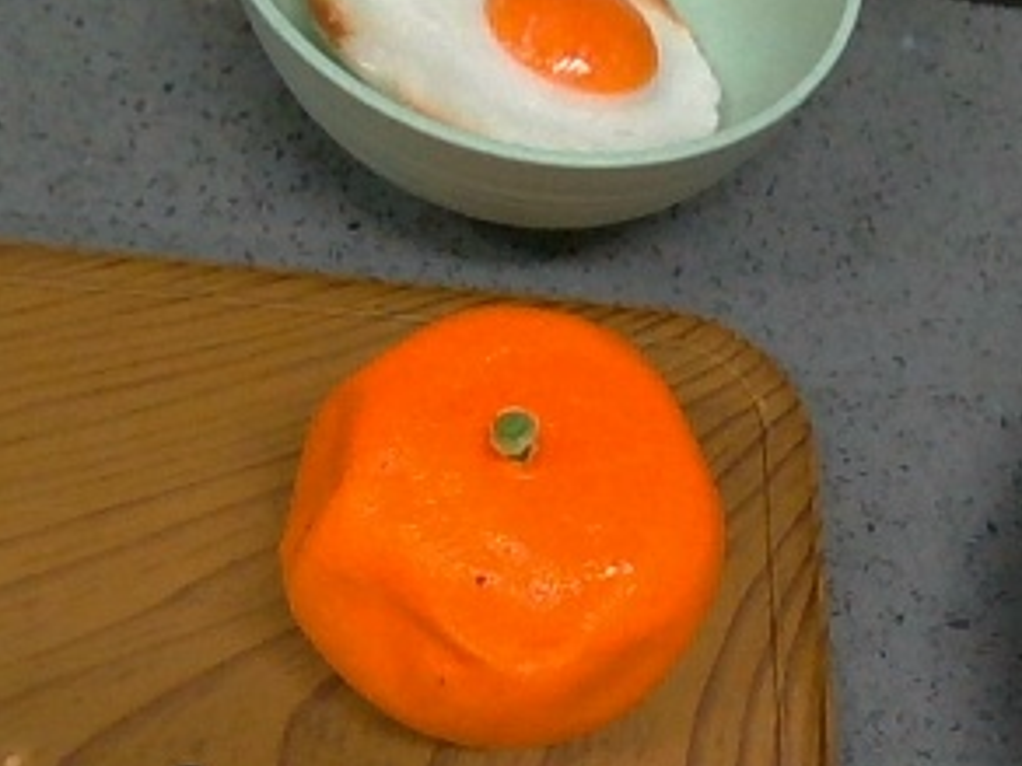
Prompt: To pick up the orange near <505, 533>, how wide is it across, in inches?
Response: 3 inches wide.

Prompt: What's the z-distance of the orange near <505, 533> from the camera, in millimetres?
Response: It's roughly 212 millimetres from the lens.

